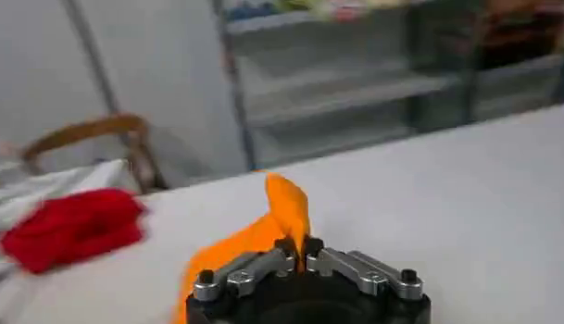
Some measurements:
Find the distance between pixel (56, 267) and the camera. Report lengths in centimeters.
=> Roughly 48.1 cm.
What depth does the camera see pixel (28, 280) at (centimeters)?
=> Roughly 46.4 cm.
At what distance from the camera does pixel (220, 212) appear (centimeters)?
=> Roughly 55.5 cm.
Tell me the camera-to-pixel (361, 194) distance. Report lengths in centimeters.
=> Roughly 53.7 cm.
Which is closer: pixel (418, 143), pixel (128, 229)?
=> Pixel (128, 229).
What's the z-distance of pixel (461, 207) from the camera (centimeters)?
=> Roughly 46.3 cm.
